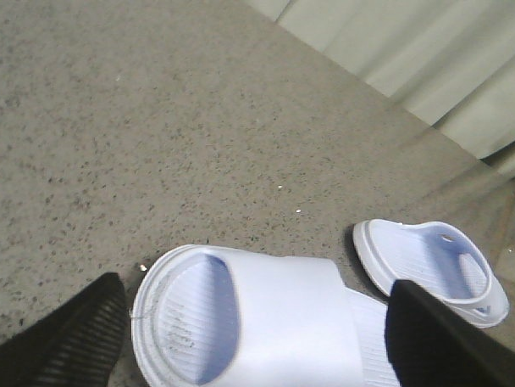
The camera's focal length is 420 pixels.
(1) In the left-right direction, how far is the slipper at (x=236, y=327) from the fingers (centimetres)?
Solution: 1.1 centimetres to the left.
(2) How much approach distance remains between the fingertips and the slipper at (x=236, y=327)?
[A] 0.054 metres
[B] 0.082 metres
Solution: B
